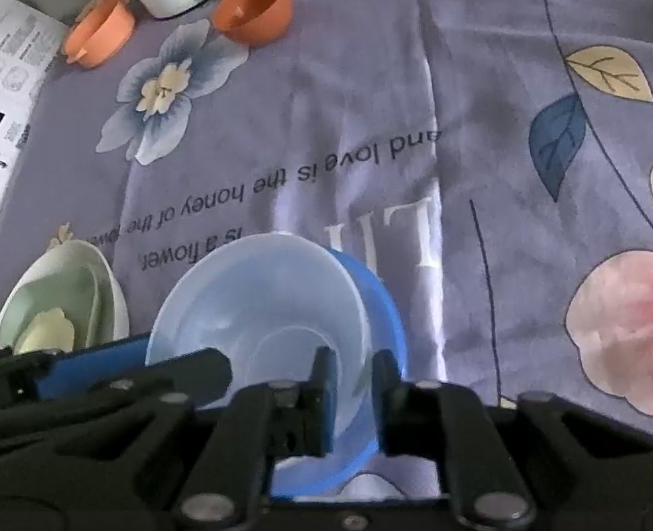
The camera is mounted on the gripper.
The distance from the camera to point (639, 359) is 6.4 inches.
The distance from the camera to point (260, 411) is 3.4 inches.
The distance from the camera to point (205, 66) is 15.4 inches.
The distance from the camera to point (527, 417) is 3.1 inches.
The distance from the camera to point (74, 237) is 15.0 inches.
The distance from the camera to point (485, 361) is 7.8 inches.
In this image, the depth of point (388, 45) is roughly 11.9 inches.
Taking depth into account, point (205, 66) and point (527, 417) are 15.5 inches apart.
